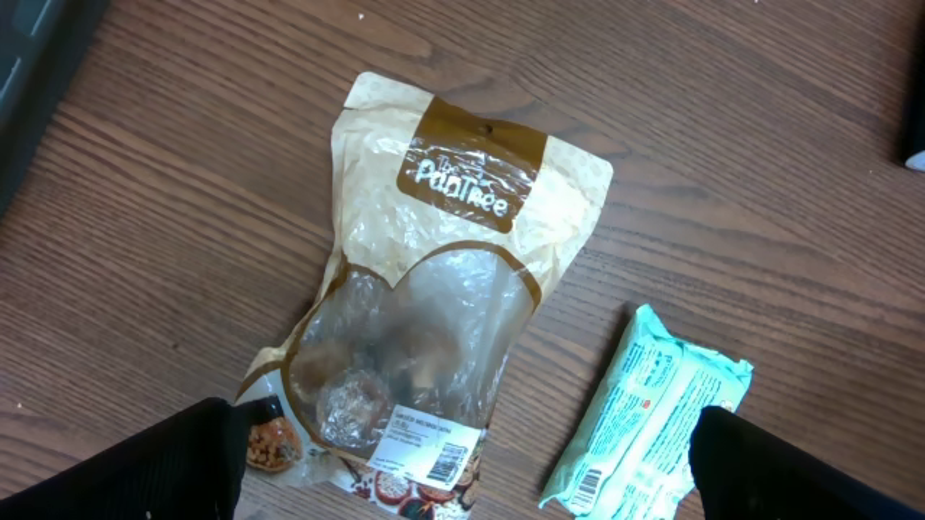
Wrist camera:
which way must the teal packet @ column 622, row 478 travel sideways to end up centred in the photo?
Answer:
left
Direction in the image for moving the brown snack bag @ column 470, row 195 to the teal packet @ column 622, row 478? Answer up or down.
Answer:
down
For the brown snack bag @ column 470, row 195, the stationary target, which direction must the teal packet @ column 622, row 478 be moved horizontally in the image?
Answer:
left
